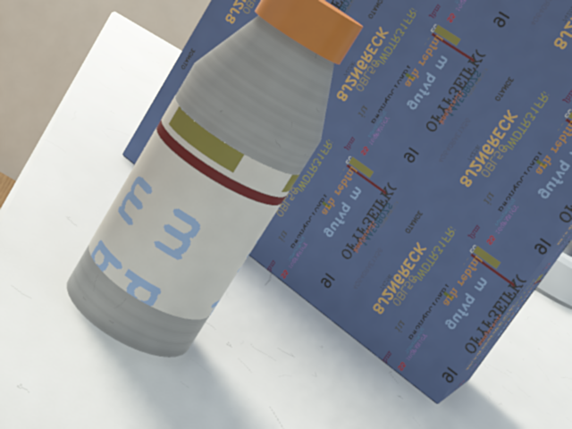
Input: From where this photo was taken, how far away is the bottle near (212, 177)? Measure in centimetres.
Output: 27.4
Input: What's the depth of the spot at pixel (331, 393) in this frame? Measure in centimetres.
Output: 34.5
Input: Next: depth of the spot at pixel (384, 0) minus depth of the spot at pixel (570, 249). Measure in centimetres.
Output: -38.4
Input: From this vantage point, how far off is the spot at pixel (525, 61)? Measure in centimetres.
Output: 38.2
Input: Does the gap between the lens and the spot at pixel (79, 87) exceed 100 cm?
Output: No.
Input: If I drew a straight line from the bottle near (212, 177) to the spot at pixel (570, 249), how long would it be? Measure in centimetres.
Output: 57.8
